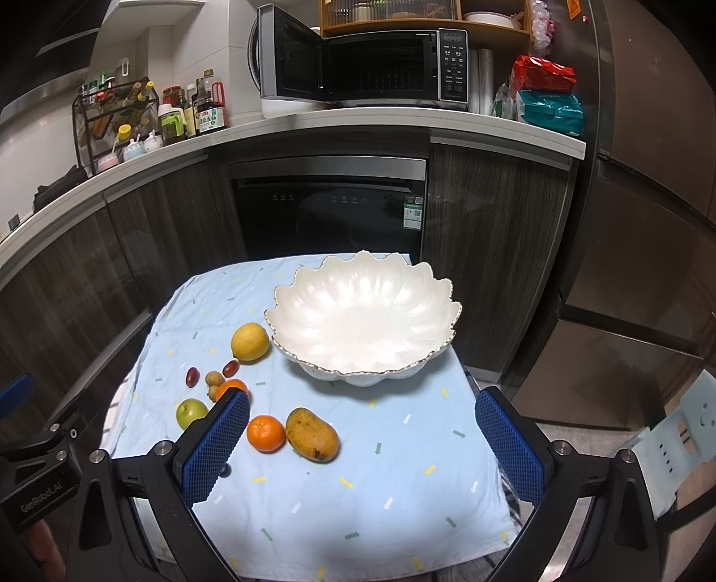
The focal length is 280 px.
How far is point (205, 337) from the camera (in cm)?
43.3
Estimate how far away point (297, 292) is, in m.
0.457
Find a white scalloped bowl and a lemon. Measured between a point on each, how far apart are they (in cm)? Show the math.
White scalloped bowl: at (364, 320), depth ≈ 45.5 cm
Lemon: at (249, 340), depth ≈ 37.4 cm
Gap in the image plane ≈ 16.8 cm
Depth gap = 45.5 − 37.4 = 8.1 cm
Total distance = √(gap in the image plane² + depth gap²) = √(16.8² + 8.1²) = 18.7 cm
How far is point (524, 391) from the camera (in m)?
0.666
